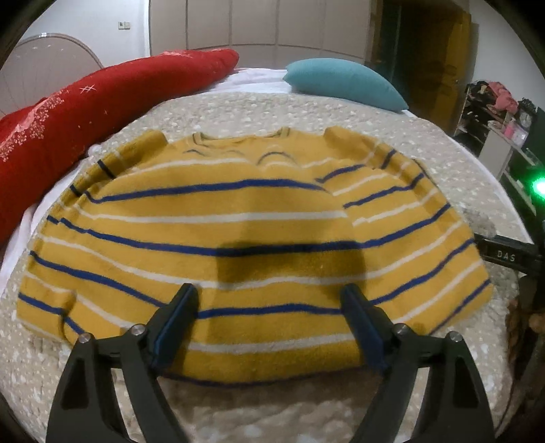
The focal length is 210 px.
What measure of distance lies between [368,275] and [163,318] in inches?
4.77

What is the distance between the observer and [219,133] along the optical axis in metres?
0.306

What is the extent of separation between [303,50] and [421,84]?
1902 millimetres

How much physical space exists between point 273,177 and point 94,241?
14.2cm

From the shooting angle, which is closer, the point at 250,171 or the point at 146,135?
the point at 250,171

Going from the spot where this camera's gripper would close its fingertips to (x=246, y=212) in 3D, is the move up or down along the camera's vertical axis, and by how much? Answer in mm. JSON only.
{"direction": "up", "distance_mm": 44}

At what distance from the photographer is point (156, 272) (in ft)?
0.379

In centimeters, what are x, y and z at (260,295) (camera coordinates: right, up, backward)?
(-0.5, -3.6, -10.9)

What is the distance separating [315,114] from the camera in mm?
379

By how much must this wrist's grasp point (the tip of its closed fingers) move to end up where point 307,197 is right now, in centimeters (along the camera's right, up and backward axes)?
(2.4, 5.5, -0.2)

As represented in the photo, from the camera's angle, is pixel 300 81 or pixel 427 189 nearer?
pixel 427 189

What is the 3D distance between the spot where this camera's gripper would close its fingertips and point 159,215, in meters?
0.091

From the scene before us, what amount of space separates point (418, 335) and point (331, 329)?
0.156ft

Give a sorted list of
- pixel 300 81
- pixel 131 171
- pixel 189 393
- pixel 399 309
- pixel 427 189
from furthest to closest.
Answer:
1. pixel 300 81
2. pixel 131 171
3. pixel 427 189
4. pixel 399 309
5. pixel 189 393

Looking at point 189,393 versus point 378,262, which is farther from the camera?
point 378,262

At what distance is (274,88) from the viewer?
61.2 centimetres

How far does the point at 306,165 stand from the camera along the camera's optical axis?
0.617ft

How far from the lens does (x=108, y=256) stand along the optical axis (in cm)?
11.4

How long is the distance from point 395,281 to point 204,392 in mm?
138

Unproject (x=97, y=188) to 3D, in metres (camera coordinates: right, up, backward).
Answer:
(-0.178, 0.041, -0.161)

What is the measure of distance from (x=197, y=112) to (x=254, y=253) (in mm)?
365

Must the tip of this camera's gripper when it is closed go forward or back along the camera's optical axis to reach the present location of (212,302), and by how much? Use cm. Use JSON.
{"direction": "back", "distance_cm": 2.3}

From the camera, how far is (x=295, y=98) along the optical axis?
0.410 metres

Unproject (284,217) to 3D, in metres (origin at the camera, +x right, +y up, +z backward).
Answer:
(0.009, 0.007, -0.126)

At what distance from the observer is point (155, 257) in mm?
121

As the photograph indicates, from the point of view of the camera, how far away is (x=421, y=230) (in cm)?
14.0

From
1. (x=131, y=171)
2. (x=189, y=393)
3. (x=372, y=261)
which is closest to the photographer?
(x=189, y=393)
